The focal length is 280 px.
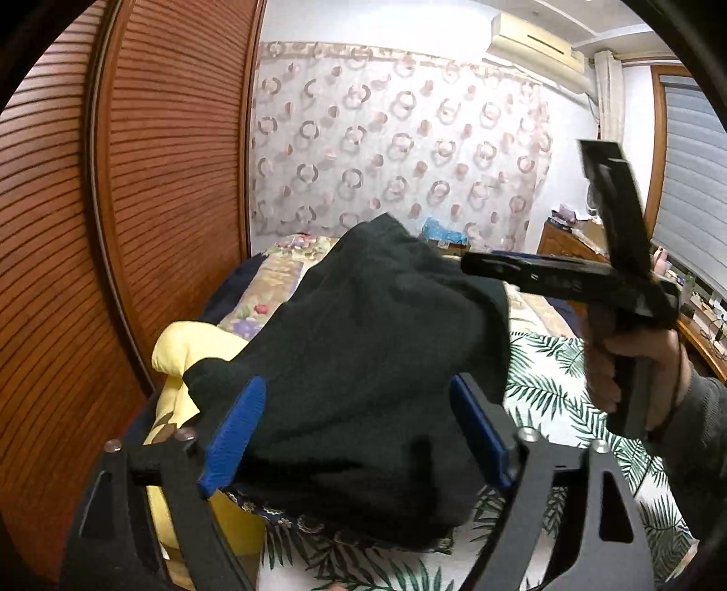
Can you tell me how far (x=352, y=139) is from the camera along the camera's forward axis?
1608mm

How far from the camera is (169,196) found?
21.12 inches

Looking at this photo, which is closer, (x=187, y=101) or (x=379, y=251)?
(x=379, y=251)

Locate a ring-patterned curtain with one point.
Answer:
(395, 150)

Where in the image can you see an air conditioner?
(531, 41)

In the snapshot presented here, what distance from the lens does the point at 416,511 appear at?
0.10m

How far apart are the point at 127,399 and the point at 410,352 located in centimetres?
63.5

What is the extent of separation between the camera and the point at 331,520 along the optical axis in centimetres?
10.2

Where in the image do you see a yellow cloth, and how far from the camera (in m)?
[181, 350], 0.315 m

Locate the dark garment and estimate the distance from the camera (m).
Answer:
(373, 363), 0.145 m

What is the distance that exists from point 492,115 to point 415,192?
825 mm

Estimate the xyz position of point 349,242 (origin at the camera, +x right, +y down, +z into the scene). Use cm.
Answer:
(-0.6, -5.6, 24.4)

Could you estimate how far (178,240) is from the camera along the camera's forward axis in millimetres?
617

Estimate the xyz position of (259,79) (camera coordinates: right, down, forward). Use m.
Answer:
(-0.671, -1.568, 1.374)

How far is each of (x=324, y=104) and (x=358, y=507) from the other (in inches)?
78.37

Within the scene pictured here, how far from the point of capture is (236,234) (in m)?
0.98

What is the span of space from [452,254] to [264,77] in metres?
1.78

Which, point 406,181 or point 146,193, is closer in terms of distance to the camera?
point 146,193

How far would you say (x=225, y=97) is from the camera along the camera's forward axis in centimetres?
63.0

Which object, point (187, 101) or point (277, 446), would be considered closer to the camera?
point (277, 446)

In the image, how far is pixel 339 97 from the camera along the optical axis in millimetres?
1459
